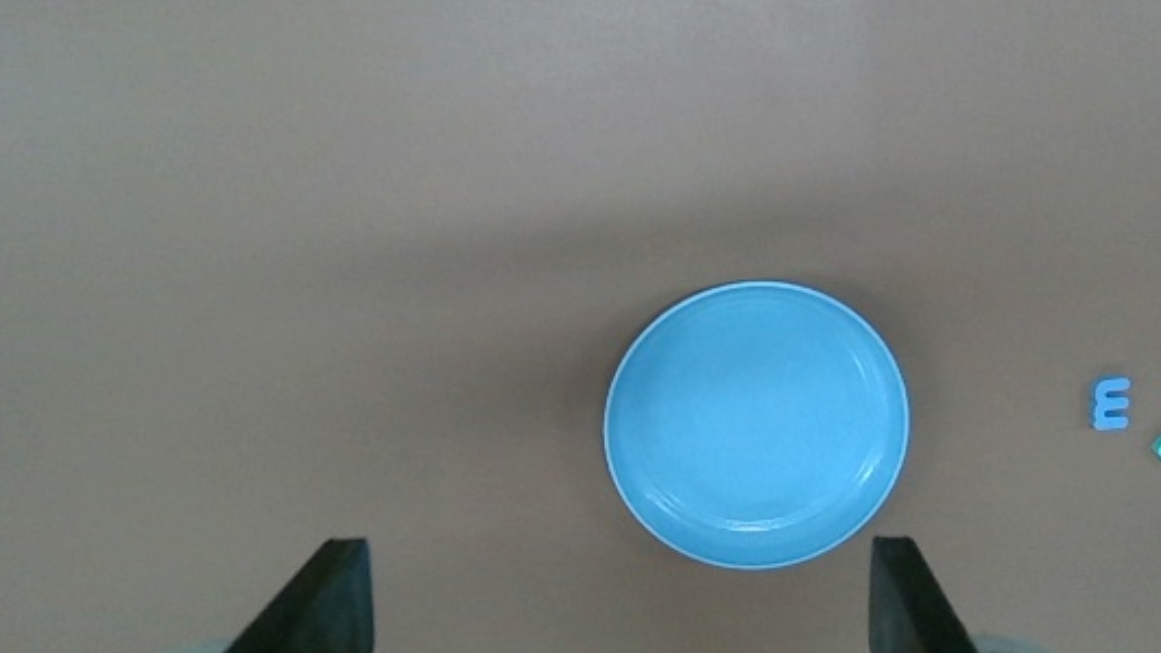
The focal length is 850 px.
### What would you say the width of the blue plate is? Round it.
20 cm

